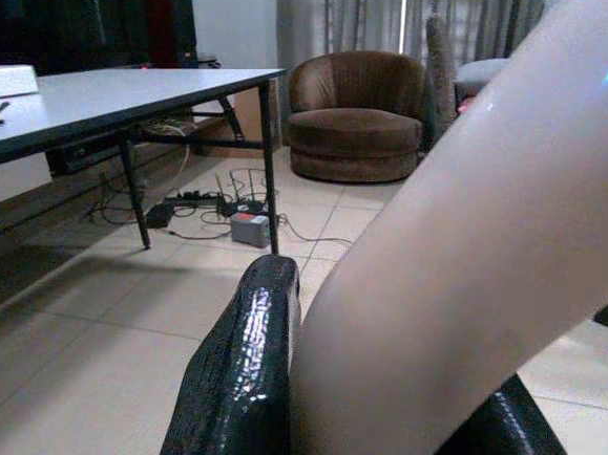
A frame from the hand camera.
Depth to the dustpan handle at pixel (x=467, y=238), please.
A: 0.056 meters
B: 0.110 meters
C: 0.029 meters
A: 0.056 meters
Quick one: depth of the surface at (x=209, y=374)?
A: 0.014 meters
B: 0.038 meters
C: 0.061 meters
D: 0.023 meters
C: 0.061 meters
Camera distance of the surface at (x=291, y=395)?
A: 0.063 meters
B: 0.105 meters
A: 0.063 meters
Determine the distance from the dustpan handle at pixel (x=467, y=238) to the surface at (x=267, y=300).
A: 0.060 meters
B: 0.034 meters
B: 0.034 meters
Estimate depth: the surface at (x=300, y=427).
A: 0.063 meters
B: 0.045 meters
A: 0.063 meters
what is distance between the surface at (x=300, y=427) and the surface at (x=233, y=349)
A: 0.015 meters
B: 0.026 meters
A: 0.015 meters
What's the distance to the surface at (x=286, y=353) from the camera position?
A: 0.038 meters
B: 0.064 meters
B: 0.064 meters
